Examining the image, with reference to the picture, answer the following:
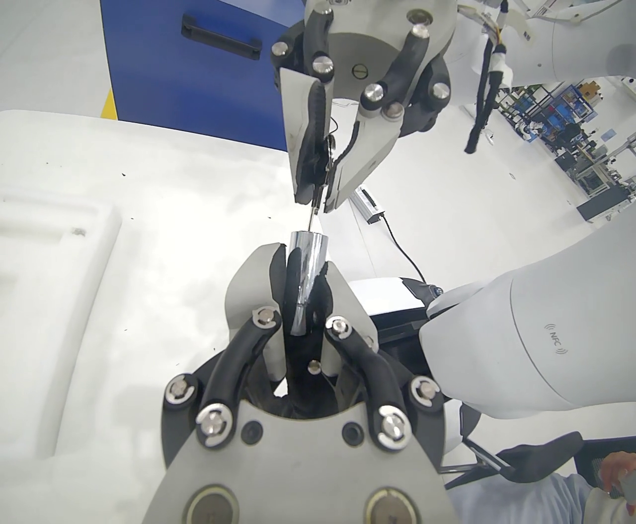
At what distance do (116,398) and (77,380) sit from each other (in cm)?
4.7

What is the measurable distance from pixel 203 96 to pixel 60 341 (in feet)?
1.692

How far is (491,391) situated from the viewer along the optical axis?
1.132 feet

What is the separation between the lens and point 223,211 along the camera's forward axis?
1.417ft

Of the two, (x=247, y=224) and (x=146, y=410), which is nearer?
(x=146, y=410)

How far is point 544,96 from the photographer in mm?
3755

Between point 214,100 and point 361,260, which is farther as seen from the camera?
point 361,260

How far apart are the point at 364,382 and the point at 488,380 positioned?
0.405m

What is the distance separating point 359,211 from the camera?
5.304 feet

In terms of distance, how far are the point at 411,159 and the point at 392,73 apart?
2.664 metres

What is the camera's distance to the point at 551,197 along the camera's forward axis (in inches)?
147.09

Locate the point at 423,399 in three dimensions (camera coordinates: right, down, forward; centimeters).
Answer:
(3.5, 4.0, 6.9)

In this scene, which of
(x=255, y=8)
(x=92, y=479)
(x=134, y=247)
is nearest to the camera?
(x=92, y=479)

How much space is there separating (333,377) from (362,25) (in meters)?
0.149

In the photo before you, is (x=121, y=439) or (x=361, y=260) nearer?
(x=121, y=439)

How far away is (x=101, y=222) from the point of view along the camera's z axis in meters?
0.301

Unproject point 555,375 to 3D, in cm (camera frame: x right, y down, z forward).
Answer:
(31.8, 13.9, 27.4)

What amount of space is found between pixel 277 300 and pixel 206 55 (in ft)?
1.834

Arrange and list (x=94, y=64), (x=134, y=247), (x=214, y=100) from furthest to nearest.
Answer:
(x=94, y=64) → (x=214, y=100) → (x=134, y=247)

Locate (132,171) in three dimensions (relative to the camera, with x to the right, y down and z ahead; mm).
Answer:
(-298, -163, 396)

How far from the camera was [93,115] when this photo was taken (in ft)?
3.629

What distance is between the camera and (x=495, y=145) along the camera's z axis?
3767 millimetres

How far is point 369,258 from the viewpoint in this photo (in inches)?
57.51
